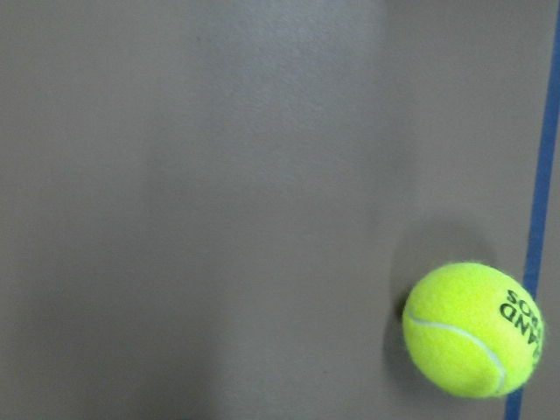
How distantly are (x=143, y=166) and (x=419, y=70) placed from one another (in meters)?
0.182

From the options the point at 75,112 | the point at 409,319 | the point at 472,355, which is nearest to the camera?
the point at 472,355

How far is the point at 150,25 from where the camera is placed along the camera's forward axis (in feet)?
0.806

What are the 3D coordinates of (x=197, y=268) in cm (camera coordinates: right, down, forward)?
(-5.1, 3.6, 24.6)

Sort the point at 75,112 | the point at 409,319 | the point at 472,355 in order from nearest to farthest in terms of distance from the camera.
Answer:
the point at 472,355, the point at 409,319, the point at 75,112

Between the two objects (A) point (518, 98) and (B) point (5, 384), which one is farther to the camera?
(A) point (518, 98)

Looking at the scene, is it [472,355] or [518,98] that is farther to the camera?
[518,98]

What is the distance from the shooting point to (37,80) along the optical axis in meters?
0.241

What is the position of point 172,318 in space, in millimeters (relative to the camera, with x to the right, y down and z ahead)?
(-66, 67, 245)

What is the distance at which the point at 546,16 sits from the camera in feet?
0.856

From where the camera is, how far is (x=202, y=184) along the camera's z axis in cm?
24.7

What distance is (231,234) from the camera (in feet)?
0.812

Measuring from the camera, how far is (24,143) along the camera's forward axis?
0.241m

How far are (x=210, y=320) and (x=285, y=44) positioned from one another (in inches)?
6.94

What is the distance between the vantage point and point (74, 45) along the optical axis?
0.797ft

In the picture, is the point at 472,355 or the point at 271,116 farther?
the point at 271,116

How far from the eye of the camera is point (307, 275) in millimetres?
250

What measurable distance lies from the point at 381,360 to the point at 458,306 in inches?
2.90

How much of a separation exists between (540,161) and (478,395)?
0.153m

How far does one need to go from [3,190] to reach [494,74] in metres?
0.311

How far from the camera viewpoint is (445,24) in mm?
257

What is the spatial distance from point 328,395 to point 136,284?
5.33 inches

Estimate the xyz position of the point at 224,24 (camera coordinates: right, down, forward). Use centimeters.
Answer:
(-3.5, -11.3, 24.8)
